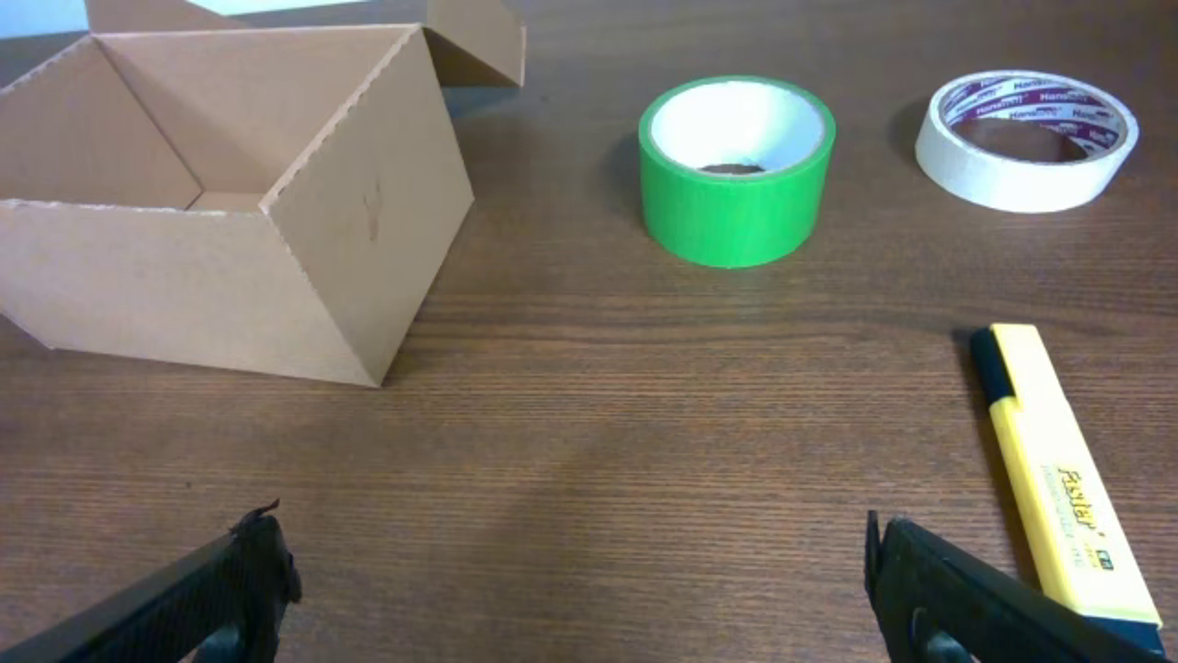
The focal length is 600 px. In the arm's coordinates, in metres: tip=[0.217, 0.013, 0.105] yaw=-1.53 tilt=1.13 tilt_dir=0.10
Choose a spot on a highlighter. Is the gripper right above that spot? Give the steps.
Highlighter: at (1059, 488)
Where the gripper would land: below the picture
Offset right in the picture ≈ 0.143 m
Offset up in the picture ≈ 0.050 m
Picture right, in the arm's axes = (cos(yaw), sin(yaw)) = (cos(-1.53), sin(-1.53)) = (0.041, -0.999)
Picture up, in the arm's axes = (-sin(yaw), cos(yaw)) = (0.999, 0.041)
Move = offset right × picture right + offset up × picture up = 0.143 × (0.041, -0.999) + 0.050 × (0.999, 0.041) = (0.056, -0.141) m
New position = tip + move = (0.217, 0.013) + (0.056, -0.141) = (0.273, -0.128) m
Distance to move = √(0.056² + (-0.141)²) = 0.152 m
Lined up (within 0.02 m)? 0.152 ≥ 0.02, so no
